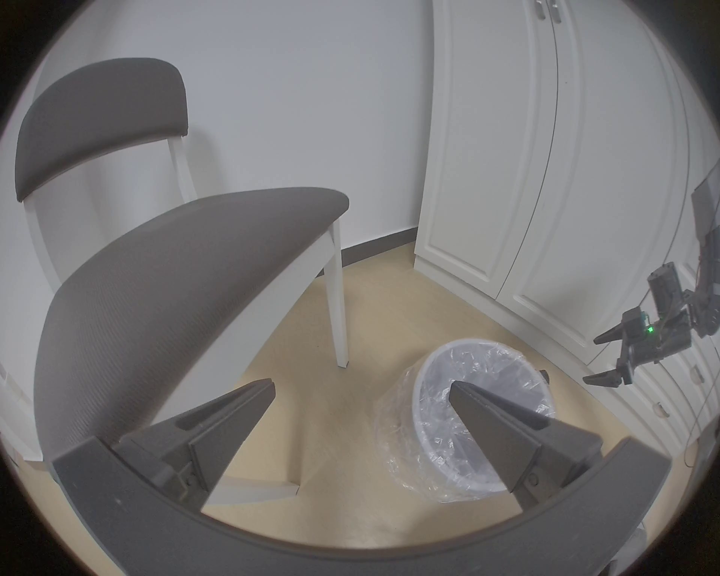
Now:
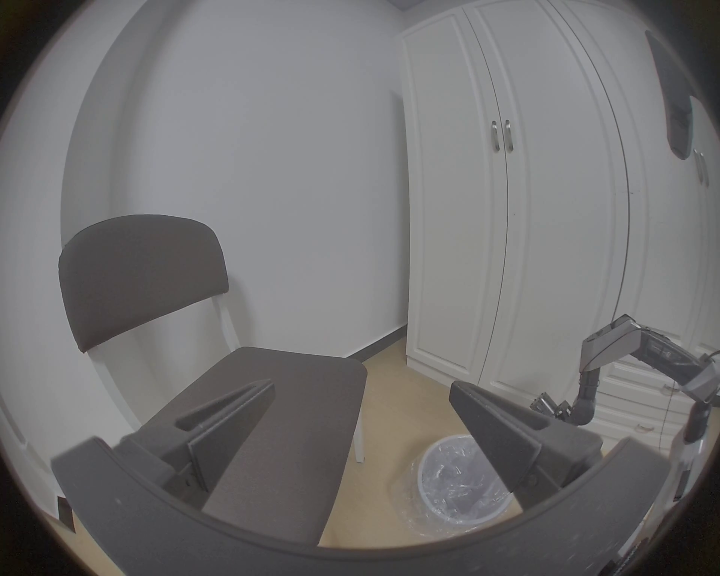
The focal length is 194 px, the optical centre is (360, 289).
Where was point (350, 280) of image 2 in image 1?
[353, 151]
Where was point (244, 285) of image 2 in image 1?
[216, 141]
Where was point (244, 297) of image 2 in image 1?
[216, 156]
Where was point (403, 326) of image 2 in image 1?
[415, 226]
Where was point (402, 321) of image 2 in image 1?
[414, 221]
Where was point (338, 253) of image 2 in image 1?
[339, 114]
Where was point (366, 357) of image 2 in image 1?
[366, 255]
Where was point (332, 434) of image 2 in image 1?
[235, 245]
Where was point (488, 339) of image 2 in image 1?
[521, 236]
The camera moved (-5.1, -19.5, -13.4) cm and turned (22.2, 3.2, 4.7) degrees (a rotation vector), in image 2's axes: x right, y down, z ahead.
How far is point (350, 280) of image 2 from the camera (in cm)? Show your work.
Match in image 1: (353, 151)
Lens distortion: too large to triangulate
Depth by eye ≈ 91.8 cm
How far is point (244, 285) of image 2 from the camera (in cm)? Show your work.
Match in image 1: (216, 141)
Lens distortion: too large to triangulate
Depth by eye ≈ 60.6 cm
